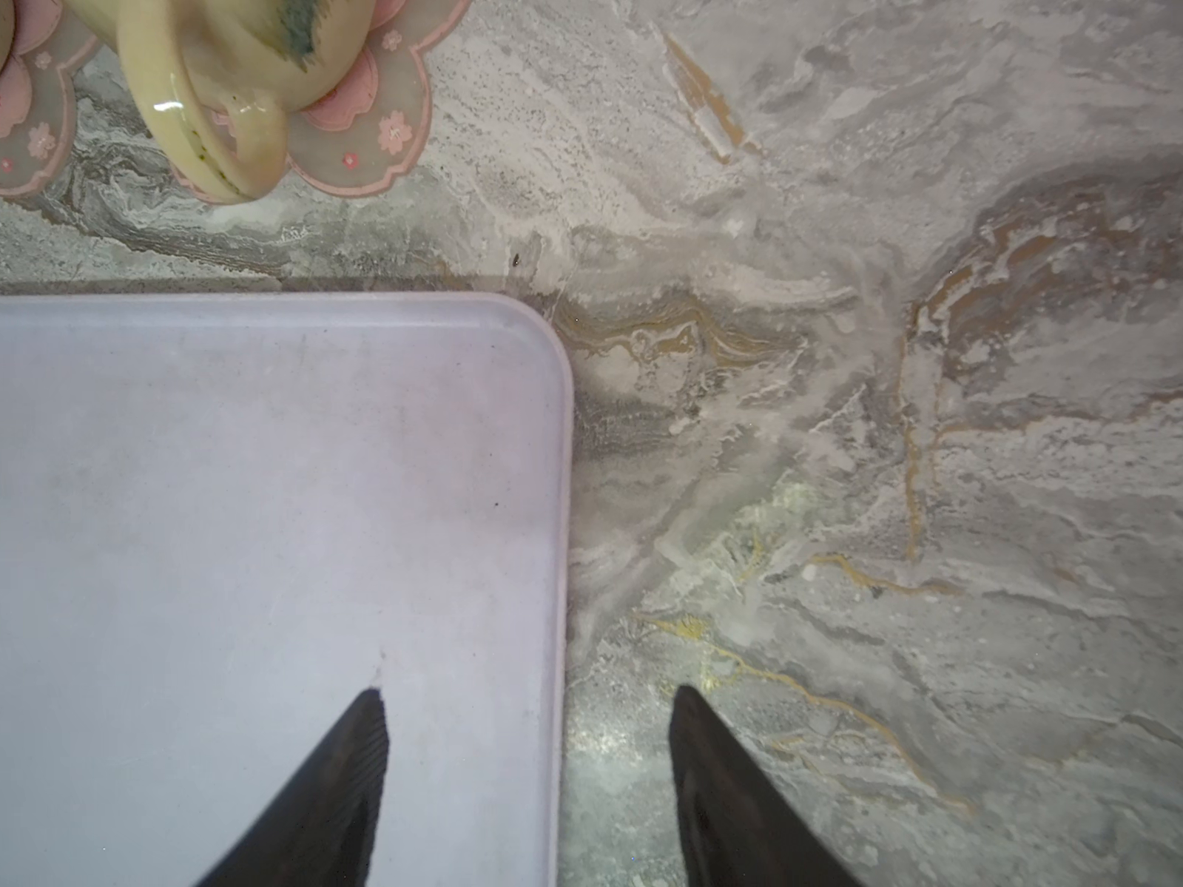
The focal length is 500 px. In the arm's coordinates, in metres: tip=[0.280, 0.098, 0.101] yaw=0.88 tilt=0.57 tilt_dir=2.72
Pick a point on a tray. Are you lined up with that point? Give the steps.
Tray: at (118, 499)
Where the gripper would land: (557, 608)
Error right in the picture ≈ -0.190 m
Error up in the picture ≈ 0.034 m
Picture right, in the arm's axes = (cos(yaw), sin(yaw)) = (cos(0.88), sin(0.88)) = (0.637, 0.771)
Picture up, in the arm's axes = (-sin(yaw), cos(yaw)) = (-0.771, 0.637)
Move = error right · picture right + error up · picture up = -0.190 · (0.637, 0.771) + 0.034 · (-0.771, 0.637) = (-0.147, -0.125) m
Target = tip + move = (0.280, 0.098) + (-0.147, -0.125) = (0.133, -0.027) m
Length of the move = √((-0.147)² + (-0.125)²) = 0.193 m
Lined up (within 0.02 m)? 0.193 ≥ 0.02, so no
